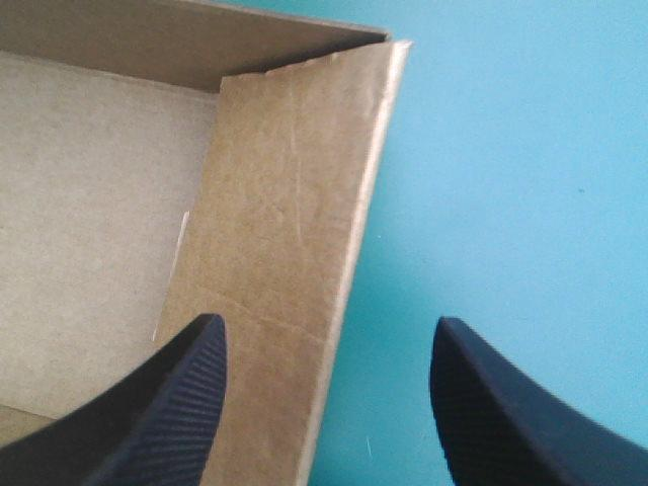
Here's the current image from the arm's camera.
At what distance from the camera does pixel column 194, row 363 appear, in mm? I'd say 96 millimeters.
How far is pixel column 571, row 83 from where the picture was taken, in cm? 24.1 centimeters, roughly.
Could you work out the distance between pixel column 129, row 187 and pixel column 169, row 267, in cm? That's roughly 4.6 centimeters.
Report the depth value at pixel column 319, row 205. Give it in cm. Depth: 15.1 centimeters.
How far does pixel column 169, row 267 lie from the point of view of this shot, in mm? Approximately 252 millimeters.
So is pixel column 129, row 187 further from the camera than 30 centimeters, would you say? No
